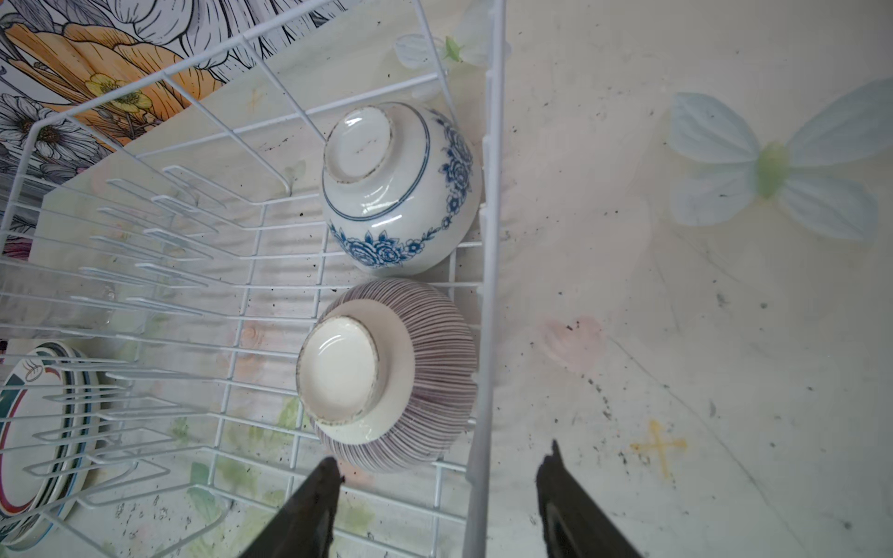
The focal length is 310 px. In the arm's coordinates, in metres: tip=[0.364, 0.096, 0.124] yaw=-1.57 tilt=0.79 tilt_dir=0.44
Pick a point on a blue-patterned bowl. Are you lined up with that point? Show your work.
Blue-patterned bowl: pixel (400, 189)
Where the gripper would land if it went straight down: (505, 421)
Gap right in the image ≈ -0.037 m
Gap up in the image ≈ 0.120 m
Image right, in the arm's axes = (cos(yaw), sin(yaw)) = (cos(-1.57), sin(-1.57)) = (0.001, -1.000)
Image up, in the arm's axes = (-sin(yaw), cos(yaw)) = (1.000, 0.001)
Move = gap right * image right + gap up * image up = -0.037 * (0.001, -1.000) + 0.120 * (1.000, 0.001) = (0.120, 0.037) m
Goal = tip + move = (0.364, 0.096) + (0.120, 0.037) = (0.484, 0.133) m
Length of the move = sqrt(0.120^2 + 0.037^2) = 0.126 m
Lined up (within 0.02 m)? 0.126 >= 0.02, so no
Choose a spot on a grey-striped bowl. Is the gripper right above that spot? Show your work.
Grey-striped bowl: pixel (387, 377)
Where the gripper would land if it went straight down: (505, 421)
Gap right in the image ≈ -0.040 m
Gap up in the image ≈ 0.026 m
Image right, in the arm's axes = (cos(yaw), sin(yaw)) = (cos(-1.57), sin(-1.57)) = (0.001, -1.000)
Image up, in the arm's axes = (-sin(yaw), cos(yaw)) = (1.000, 0.001)
Move = gap right * image right + gap up * image up = -0.040 * (0.001, -1.000) + 0.026 * (1.000, 0.001) = (0.026, 0.040) m
Goal = tip + move = (0.364, 0.096) + (0.026, 0.040) = (0.390, 0.136) m
Length of the move = sqrt(0.026^2 + 0.040^2) = 0.048 m
Lined up (within 0.02 m)? 0.048 >= 0.02, so no
